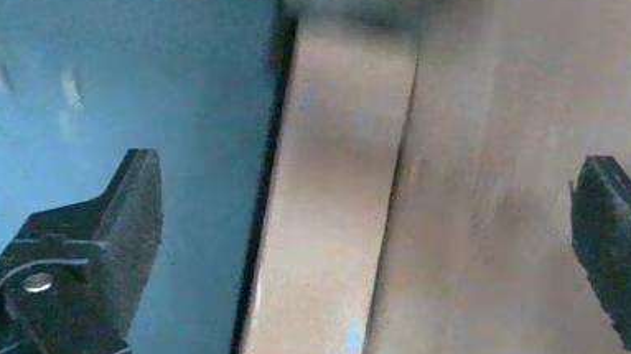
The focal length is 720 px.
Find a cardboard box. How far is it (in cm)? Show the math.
Position in the image: (323, 232)
Edge pixels: (263, 230), (381, 251)
Apparent size = sqrt((381 - 263)^2 + (251 - 230)^2) = 120 px
Physical size ≈ 5.3 cm
Distance from the camera = focal length * physical size / apparent size = 720 * 5.3 / 120 = 31.8 cm
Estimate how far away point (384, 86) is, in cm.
30.9
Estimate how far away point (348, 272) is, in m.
0.316
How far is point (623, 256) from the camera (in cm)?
12.7
